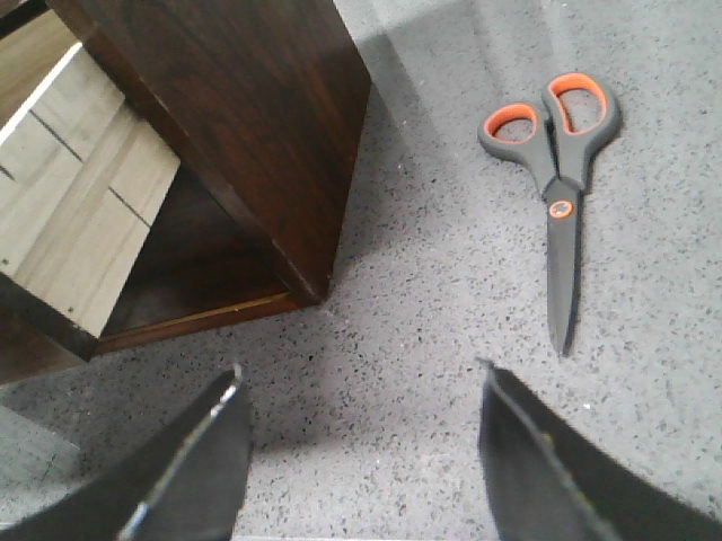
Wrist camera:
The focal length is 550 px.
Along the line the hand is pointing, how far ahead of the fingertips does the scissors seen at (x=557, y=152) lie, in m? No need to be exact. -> 0.17 m along the approach axis.
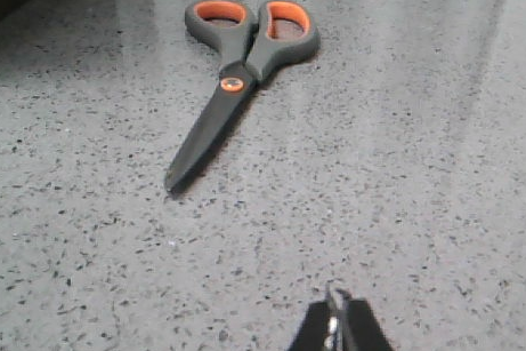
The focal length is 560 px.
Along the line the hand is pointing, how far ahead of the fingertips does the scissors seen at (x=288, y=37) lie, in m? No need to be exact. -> 0.20 m along the approach axis.
